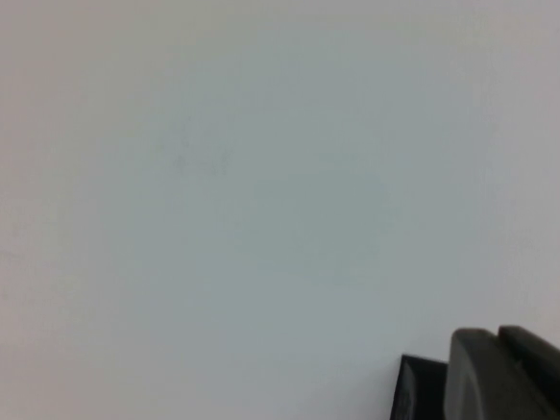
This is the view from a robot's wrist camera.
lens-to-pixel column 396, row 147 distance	569 mm
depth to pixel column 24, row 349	607 mm
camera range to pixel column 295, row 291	581 mm
